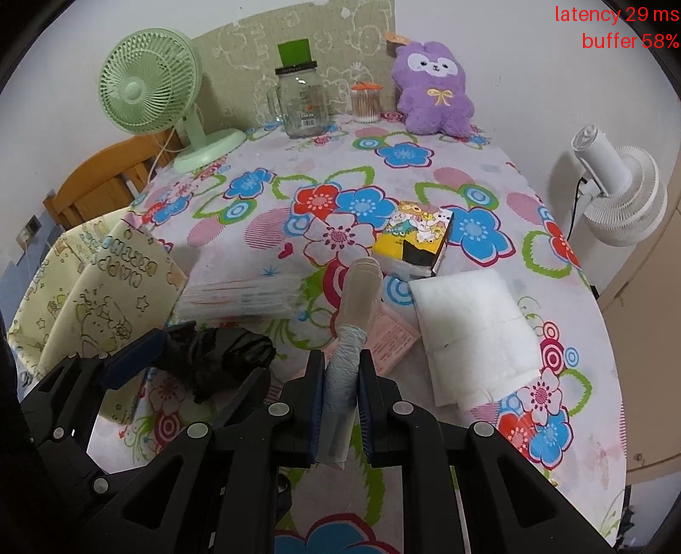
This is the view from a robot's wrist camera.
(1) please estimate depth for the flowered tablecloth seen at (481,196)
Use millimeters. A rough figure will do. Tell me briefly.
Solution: Maybe 255 mm.
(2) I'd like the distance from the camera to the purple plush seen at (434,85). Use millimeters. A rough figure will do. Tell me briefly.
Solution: I'd estimate 311 mm.
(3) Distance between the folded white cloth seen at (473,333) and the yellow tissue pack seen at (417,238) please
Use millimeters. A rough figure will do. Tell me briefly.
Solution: Best guess: 83 mm.
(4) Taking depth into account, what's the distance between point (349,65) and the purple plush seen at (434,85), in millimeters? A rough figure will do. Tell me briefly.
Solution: Just about 199 mm.
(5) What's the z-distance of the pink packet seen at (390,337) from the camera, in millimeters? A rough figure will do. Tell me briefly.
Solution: 164 mm or so.
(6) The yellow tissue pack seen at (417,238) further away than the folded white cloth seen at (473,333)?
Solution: yes
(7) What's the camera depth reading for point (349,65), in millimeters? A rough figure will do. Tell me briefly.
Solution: Depth: 389 mm.
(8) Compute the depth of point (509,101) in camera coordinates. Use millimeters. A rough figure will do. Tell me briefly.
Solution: The camera is 377 mm from point (509,101).
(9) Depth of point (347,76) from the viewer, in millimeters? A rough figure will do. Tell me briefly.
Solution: Point (347,76) sits about 409 mm away.
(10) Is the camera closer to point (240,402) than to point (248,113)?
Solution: yes
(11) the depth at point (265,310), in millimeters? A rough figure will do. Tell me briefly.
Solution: It's roughly 178 mm from the lens.
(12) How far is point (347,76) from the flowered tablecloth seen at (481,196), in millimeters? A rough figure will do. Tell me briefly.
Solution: They're about 399 mm apart.
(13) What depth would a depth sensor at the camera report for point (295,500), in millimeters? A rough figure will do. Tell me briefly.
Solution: Around 116 mm.
